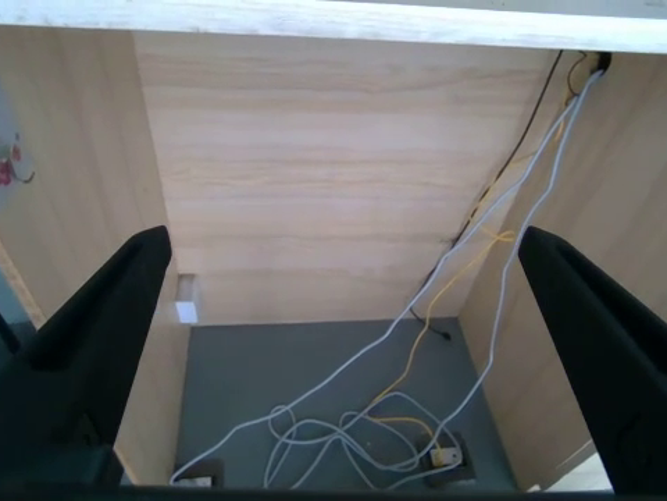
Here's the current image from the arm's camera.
How far does the spot at (416,201) lie from the point of view of this shot (cm)?

Roughly 102.7 centimeters.

At what distance from the camera does the spot at (385,316) appear (cm)?

Roughly 130.9 centimeters.

How far would I have to move to get from the spot at (416,201) to the spot at (385,316) in a straight line (cm)?

Roughly 40.8 centimeters.

what is distance of the spot at (468,56) to the camera
(Unit: cm)

Roughly 82.2 centimeters.

